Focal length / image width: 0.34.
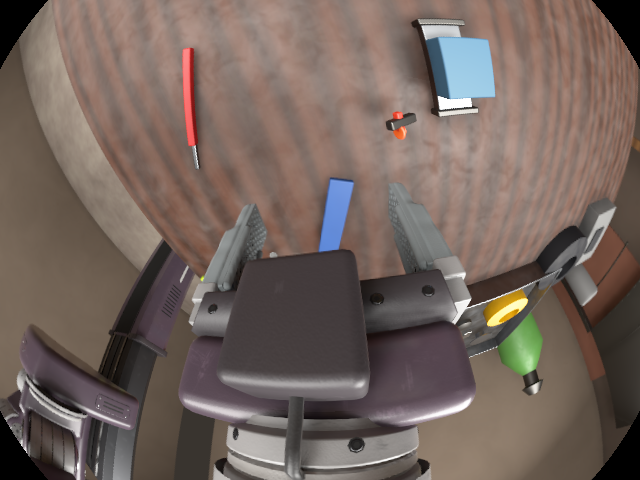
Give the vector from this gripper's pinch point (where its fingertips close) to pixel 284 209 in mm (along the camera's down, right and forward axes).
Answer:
(-22, -54, 157)

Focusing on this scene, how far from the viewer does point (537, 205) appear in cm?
28.1

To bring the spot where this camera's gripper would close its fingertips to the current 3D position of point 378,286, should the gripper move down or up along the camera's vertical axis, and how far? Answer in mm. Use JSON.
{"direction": "down", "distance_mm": 39}

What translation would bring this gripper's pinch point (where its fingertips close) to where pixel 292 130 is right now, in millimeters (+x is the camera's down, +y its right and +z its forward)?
(-107, -35, 79)

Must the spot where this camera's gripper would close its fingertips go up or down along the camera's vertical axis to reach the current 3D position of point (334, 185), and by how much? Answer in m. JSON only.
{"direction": "up", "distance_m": 0.048}

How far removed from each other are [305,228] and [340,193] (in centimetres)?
8.5

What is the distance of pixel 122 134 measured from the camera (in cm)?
21.1

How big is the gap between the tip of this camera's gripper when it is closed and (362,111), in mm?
147

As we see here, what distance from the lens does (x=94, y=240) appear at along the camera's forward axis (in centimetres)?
120.3

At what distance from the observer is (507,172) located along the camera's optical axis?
9.80 inches

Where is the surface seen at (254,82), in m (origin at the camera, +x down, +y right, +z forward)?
(-0.177, -0.074, 0.194)

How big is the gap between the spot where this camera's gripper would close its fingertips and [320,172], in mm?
134

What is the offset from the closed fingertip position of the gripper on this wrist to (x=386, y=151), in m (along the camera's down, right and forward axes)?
(-0.088, 0.081, 0.094)

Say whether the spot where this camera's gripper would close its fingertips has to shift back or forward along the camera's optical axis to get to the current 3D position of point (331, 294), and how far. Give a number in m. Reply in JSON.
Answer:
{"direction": "back", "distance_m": 0.110}

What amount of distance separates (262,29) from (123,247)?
2207mm

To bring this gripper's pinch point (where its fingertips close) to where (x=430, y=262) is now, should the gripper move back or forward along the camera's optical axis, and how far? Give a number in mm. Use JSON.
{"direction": "back", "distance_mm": 71}

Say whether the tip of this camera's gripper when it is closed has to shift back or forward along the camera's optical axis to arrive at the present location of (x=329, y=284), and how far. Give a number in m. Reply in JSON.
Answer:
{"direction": "back", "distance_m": 0.108}

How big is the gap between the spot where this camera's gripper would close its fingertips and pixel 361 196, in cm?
15.6

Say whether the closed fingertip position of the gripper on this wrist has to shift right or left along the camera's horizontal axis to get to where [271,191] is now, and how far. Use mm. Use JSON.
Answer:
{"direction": "left", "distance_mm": 70}

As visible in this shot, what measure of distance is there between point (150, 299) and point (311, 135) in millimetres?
574
